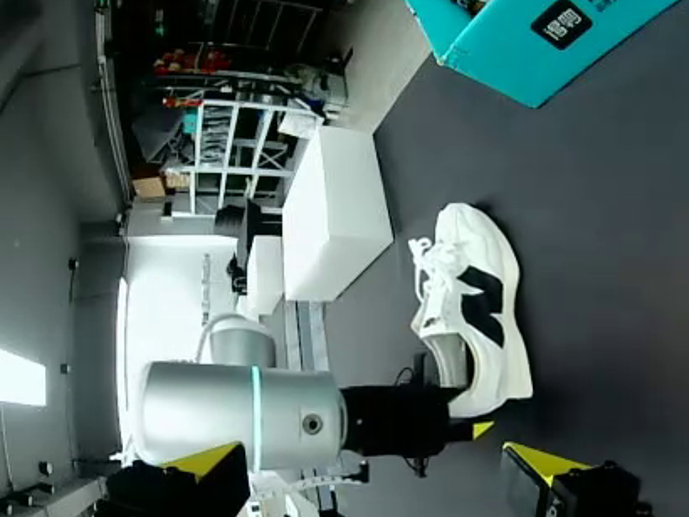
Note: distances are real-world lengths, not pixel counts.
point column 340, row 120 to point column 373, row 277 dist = 3.03 meters
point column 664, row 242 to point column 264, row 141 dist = 4.61 meters
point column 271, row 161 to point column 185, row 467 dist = 4.79 meters
